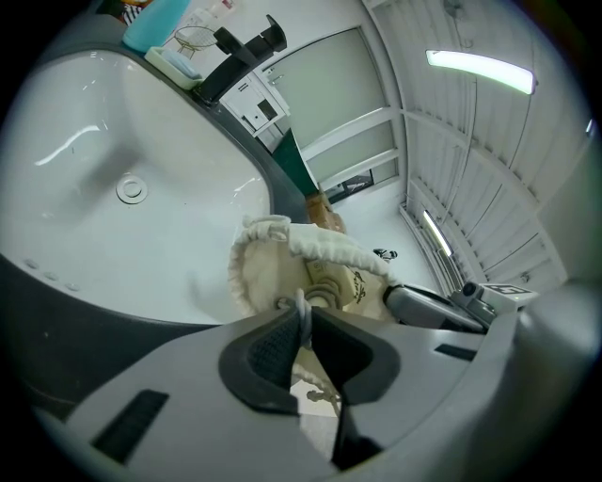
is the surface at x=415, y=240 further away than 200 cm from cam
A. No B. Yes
B
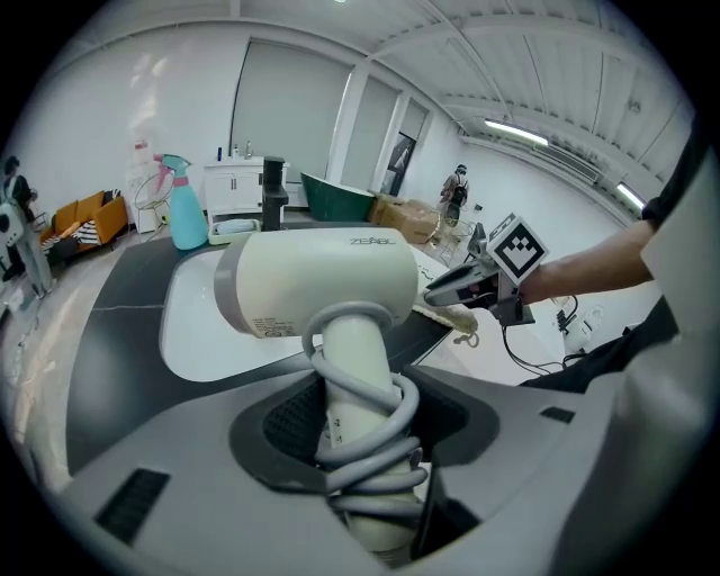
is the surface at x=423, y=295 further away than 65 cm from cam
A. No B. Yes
A
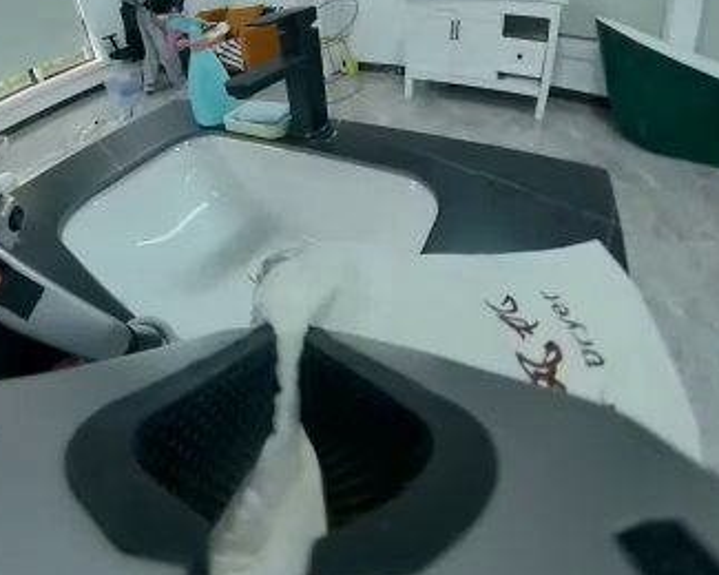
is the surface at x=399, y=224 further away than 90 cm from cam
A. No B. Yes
A
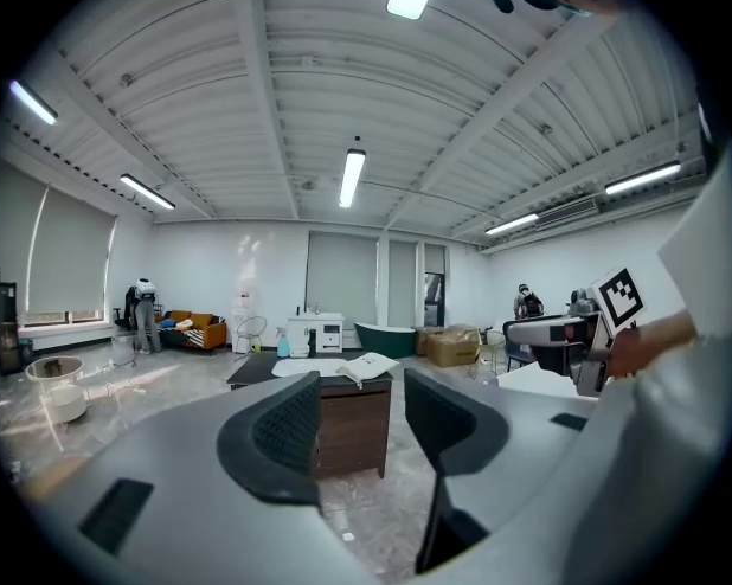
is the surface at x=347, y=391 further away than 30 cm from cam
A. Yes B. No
A
